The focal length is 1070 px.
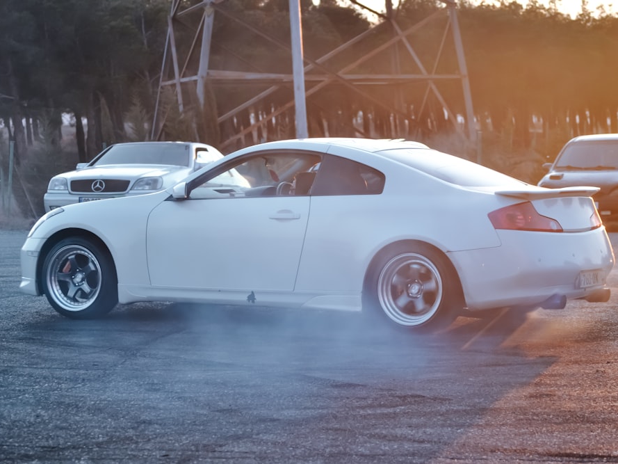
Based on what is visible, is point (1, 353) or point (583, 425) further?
point (1, 353)

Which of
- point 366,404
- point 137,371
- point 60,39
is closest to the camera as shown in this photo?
point 366,404

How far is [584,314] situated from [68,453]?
16.8 feet

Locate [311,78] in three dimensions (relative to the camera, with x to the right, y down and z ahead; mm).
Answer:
(57, -4215, 29267)

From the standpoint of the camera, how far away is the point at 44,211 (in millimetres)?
22279

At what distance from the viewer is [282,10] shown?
52955 millimetres

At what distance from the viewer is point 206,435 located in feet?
16.2

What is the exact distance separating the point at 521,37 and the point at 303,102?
131 feet

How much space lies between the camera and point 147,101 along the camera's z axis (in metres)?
53.1

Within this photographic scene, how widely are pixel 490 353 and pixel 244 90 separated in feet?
152

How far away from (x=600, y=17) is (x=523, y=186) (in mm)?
69751

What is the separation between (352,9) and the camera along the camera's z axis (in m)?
54.5

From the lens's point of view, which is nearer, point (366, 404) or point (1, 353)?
point (366, 404)

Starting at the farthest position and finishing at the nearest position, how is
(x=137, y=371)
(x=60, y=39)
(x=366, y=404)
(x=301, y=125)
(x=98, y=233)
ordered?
(x=60, y=39) > (x=301, y=125) > (x=98, y=233) > (x=137, y=371) > (x=366, y=404)

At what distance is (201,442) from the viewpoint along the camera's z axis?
4791 mm

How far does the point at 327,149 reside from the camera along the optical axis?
794cm

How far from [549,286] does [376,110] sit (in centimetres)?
5703

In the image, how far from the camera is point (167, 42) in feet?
103

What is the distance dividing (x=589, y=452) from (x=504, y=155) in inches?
949

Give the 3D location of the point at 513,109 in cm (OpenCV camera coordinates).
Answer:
(1268, -759, 6605)

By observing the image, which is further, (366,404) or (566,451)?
(366,404)

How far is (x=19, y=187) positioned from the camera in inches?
877

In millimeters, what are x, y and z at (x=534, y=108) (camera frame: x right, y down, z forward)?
(14073, -7708, 66290)
